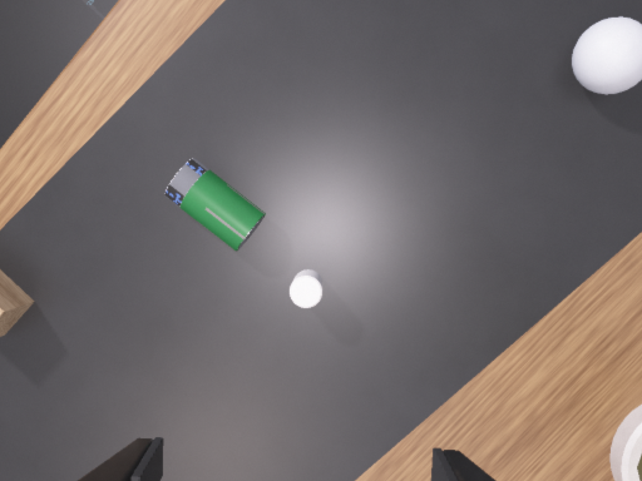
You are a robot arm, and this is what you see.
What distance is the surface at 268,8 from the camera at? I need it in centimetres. 42.4 cm
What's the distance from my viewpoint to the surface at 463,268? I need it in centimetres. 43.3 cm
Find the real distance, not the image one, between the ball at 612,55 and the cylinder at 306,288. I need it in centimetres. 23.1 cm
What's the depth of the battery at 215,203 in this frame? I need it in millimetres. 400 mm
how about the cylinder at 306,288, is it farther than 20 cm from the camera Yep
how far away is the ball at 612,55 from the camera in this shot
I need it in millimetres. 379 mm
